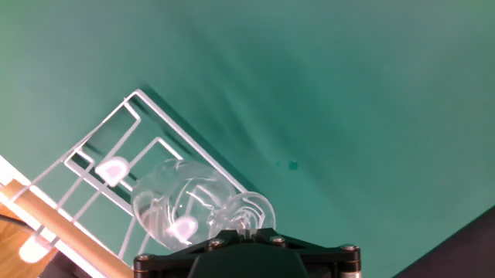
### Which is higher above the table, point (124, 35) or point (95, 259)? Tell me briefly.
The one that's higher is point (95, 259).

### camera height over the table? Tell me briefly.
The lens's height over the table is 41.9 cm.

